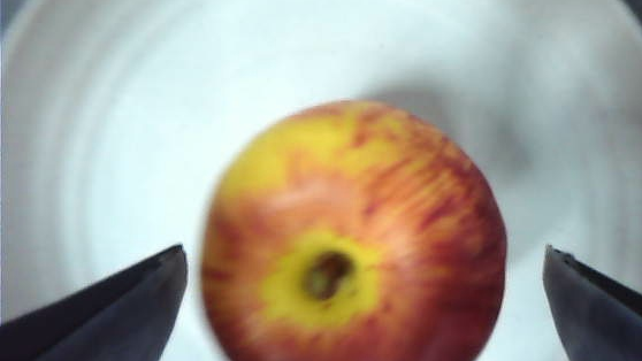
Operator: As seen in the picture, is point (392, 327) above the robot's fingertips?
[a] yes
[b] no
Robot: b
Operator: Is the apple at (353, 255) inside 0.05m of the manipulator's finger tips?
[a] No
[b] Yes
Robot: b
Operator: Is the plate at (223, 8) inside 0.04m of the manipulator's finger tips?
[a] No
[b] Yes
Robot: a
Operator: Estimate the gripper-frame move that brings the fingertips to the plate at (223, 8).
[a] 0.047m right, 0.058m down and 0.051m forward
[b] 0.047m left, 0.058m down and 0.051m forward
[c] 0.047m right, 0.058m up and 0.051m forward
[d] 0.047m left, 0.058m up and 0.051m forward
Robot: d
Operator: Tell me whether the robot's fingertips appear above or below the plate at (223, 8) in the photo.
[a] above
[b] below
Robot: b
